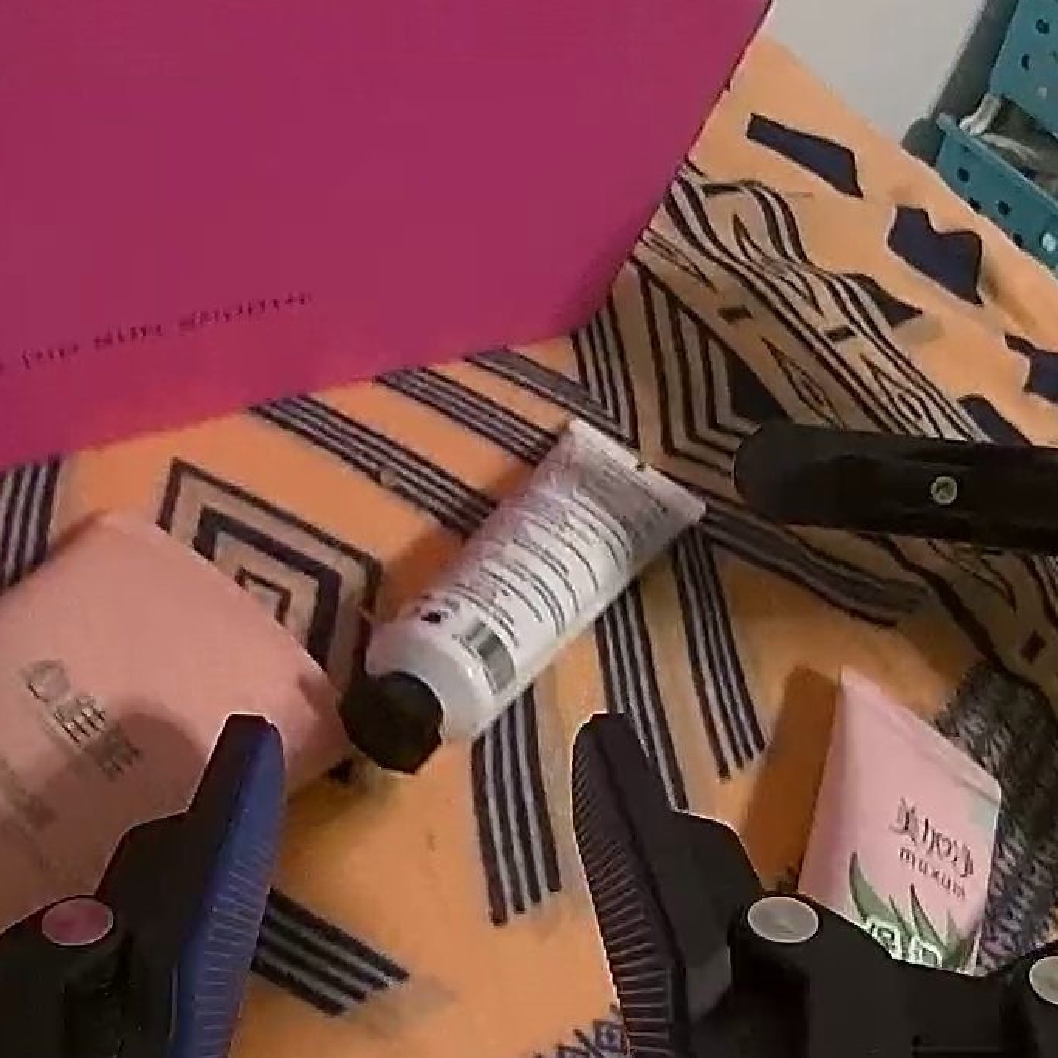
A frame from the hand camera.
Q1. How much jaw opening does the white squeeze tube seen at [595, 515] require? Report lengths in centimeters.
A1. 2.4 cm.

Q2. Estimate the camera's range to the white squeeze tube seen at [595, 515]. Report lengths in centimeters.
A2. 19.0 cm.

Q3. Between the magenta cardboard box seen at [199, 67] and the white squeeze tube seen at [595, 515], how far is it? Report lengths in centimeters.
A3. 11.3 cm.

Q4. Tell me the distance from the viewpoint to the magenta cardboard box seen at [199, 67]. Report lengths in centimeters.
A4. 12.7 cm.

